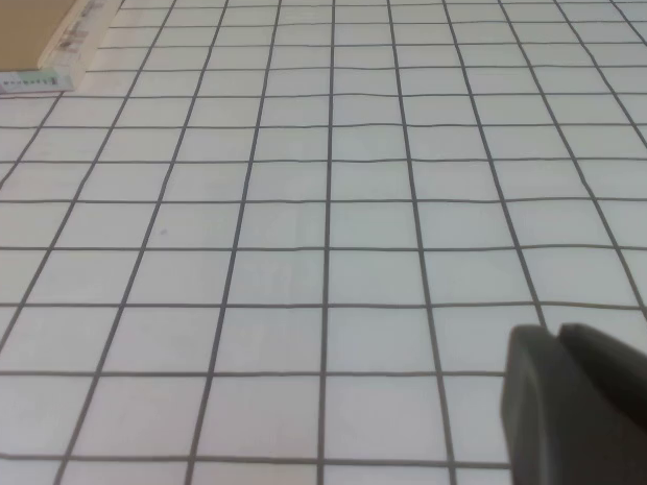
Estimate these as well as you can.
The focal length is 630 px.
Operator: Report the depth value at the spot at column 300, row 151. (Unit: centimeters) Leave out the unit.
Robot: 38.4
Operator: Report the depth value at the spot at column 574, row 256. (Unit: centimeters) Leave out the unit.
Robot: 31.3
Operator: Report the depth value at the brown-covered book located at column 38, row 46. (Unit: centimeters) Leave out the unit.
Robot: 44.6
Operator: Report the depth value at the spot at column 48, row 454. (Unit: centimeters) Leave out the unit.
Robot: 23.7
